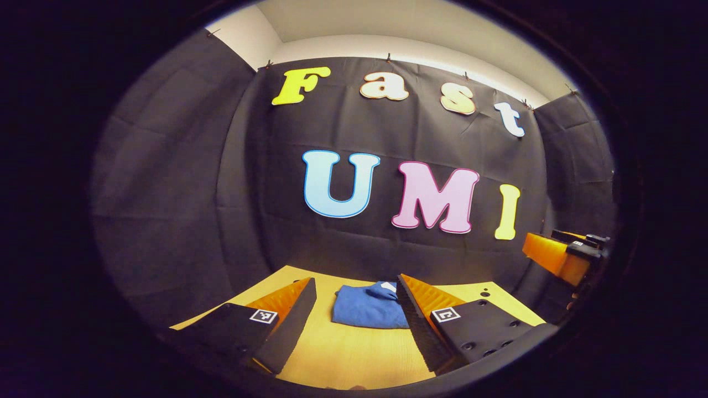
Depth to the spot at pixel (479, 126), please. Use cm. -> Looks like 64.8 centimeters.
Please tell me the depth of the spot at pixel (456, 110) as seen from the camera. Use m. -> Maybe 0.652 meters.
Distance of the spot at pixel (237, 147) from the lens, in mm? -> Estimated at 678 millimeters.
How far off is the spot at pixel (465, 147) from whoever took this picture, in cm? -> Estimated at 66.1 centimeters.
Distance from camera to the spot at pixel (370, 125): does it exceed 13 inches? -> Yes.
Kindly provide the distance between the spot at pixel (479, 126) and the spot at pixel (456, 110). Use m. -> It's about 0.153 meters.
